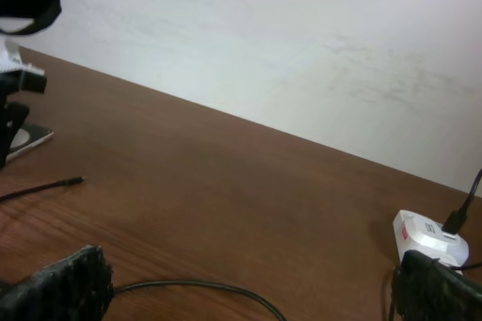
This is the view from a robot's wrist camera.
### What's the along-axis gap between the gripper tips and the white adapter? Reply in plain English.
19.7 cm ahead.

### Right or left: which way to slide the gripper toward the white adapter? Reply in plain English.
Should be right.

